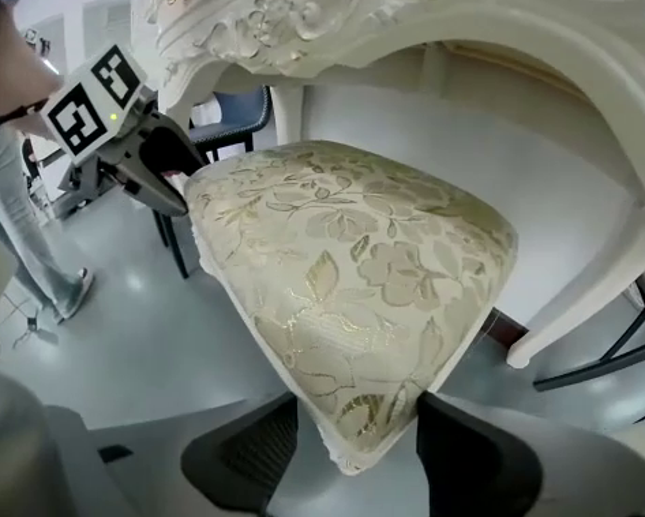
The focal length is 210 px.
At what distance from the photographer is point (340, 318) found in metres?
0.089

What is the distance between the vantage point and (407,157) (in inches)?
19.58

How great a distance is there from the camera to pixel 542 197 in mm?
291

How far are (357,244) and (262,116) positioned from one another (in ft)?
2.309

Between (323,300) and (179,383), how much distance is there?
1.992 feet

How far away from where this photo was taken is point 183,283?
0.695m

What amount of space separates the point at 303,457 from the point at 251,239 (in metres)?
0.434

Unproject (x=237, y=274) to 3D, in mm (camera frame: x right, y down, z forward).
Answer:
(-47, 8, 114)

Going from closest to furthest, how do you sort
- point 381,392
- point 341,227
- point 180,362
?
point 381,392 < point 341,227 < point 180,362

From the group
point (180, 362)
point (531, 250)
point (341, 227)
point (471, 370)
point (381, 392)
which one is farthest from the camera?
point (180, 362)

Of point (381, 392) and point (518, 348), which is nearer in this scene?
point (381, 392)

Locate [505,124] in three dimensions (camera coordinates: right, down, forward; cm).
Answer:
(35.5, -29.9, 29.6)

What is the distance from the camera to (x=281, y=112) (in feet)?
1.928

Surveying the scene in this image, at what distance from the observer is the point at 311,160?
17.8 cm

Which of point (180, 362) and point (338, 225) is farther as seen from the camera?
point (180, 362)

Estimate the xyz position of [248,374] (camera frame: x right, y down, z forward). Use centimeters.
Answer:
(-19.5, 28.1, 46.4)

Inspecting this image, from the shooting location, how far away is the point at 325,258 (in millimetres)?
108

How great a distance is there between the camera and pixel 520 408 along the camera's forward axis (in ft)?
0.998

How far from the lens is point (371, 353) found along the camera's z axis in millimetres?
79

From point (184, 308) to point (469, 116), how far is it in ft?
3.062

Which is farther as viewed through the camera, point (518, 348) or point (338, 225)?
point (518, 348)

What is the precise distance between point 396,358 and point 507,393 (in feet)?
2.055

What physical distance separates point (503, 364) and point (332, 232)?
67.2cm
